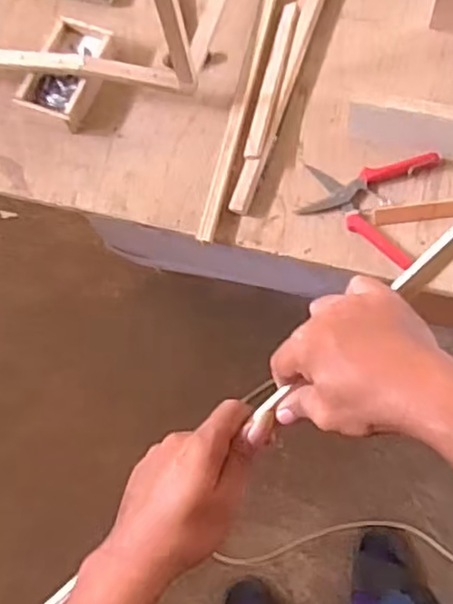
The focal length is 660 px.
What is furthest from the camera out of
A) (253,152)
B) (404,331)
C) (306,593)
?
(306,593)

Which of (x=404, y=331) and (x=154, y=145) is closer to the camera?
(x=404, y=331)

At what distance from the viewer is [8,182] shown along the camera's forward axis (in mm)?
840

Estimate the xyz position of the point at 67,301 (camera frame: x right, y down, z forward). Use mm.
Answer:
(-365, -5, 1559)

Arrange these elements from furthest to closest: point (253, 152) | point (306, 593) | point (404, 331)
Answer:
1. point (306, 593)
2. point (253, 152)
3. point (404, 331)

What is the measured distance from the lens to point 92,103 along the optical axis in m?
0.859

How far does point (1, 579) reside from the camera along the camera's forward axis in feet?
4.694

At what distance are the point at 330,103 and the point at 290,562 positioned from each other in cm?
93.0

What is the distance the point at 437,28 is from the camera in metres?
0.823

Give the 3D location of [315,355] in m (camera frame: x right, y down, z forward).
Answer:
(0.059, 0.035, 0.438)

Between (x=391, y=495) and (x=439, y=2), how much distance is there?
0.968 m

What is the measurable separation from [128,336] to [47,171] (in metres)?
0.729

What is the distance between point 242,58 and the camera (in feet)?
2.787

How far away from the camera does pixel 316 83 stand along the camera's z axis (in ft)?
2.732

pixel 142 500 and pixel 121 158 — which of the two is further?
pixel 121 158

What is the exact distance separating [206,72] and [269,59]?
85mm

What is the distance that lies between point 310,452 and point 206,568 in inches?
12.45

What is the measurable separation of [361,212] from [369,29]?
26.9 centimetres

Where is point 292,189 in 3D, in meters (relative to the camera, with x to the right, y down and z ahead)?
(0.082, -0.139, 0.804)

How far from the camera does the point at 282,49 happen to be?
2.766 feet

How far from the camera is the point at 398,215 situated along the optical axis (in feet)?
2.541

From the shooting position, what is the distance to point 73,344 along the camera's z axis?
1.551 meters

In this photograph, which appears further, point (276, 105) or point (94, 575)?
point (276, 105)
